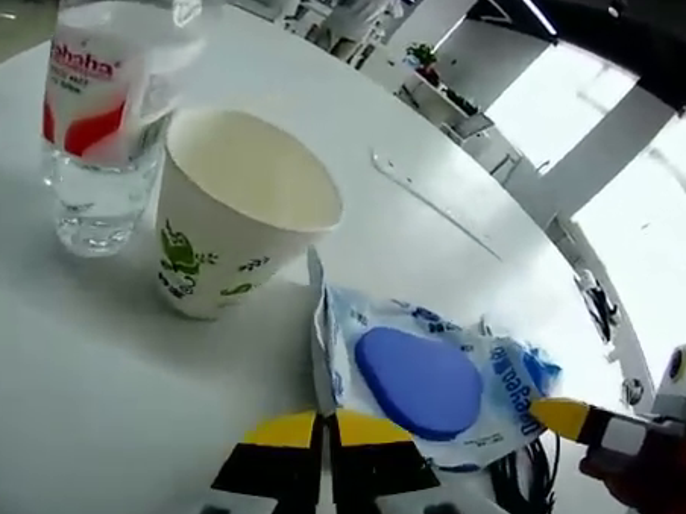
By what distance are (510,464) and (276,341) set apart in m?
0.218

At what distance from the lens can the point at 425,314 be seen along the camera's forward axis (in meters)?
0.233

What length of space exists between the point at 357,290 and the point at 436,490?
0.570 ft

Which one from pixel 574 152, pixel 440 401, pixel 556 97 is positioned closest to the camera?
pixel 440 401

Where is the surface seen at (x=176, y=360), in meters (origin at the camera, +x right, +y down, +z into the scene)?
(-0.075, 0.046, 0.126)

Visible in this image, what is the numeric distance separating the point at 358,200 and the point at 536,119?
4.034 meters

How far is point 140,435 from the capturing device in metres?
0.095

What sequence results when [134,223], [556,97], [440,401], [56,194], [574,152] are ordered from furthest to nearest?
[556,97]
[574,152]
[440,401]
[134,223]
[56,194]

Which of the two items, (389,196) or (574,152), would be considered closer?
(389,196)

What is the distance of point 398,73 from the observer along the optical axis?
2768mm

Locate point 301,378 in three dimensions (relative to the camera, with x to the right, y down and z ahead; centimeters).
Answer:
(-2.2, 6.4, 15.9)

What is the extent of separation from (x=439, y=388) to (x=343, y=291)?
0.087 metres

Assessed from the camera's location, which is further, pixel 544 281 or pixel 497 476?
pixel 544 281

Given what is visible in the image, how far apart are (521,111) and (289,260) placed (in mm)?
4466

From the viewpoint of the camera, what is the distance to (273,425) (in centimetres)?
9.1

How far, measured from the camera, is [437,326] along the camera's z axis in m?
0.232

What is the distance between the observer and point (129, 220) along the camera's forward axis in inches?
4.95

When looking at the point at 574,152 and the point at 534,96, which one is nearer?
the point at 574,152

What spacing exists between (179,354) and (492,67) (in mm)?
5532

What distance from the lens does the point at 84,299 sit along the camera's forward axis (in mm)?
111

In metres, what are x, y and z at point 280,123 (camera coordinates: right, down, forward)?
(-0.067, -0.145, 0.321)

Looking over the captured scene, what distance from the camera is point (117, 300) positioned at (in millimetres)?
122

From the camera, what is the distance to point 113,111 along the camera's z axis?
0.073m
